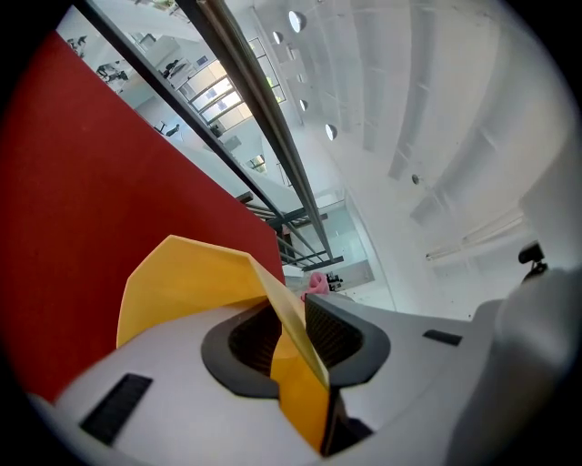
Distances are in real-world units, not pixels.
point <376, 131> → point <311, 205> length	3927 mm.
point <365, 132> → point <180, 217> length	4782 mm.
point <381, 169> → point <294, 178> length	4032 mm.
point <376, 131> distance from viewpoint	2905 mm.
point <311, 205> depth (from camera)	791 mm.
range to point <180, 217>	234 mm.
